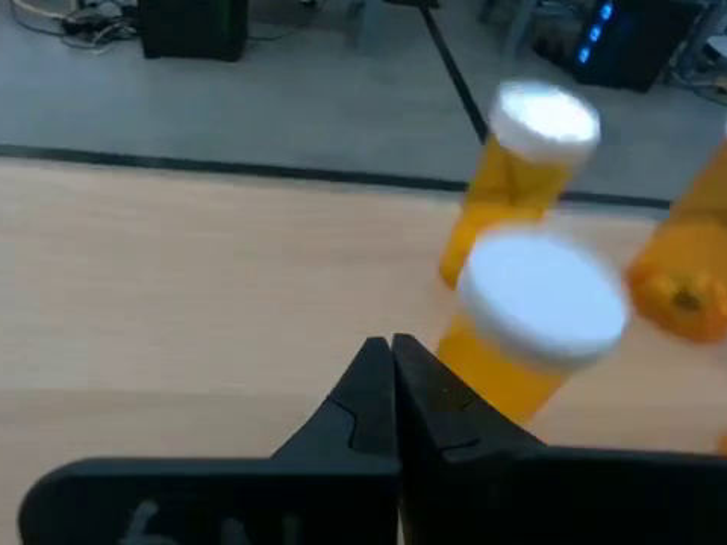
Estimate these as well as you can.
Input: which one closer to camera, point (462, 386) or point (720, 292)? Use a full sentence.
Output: Between point (462, 386) and point (720, 292), the one more in the foreground is point (462, 386).
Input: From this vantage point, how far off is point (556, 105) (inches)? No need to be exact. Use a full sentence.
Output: The camera is separated from point (556, 105) by 5 inches.
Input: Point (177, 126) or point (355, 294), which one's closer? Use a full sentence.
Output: Of point (355, 294) and point (177, 126), the shallower in depth is point (355, 294).
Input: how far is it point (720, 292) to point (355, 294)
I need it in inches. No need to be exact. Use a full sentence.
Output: The 3D distance between point (720, 292) and point (355, 294) comes to 4 inches.
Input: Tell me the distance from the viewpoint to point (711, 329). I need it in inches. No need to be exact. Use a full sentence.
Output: The camera sees point (711, 329) at a depth of 7 inches.
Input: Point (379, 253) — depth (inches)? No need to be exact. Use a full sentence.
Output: The camera sees point (379, 253) at a depth of 7 inches.
